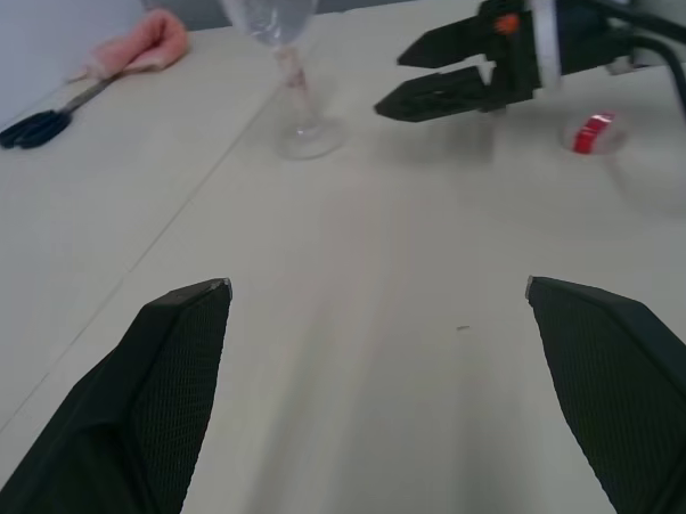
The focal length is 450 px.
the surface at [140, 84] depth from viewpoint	59 cm
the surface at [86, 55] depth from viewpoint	67 cm
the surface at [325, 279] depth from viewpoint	26 cm
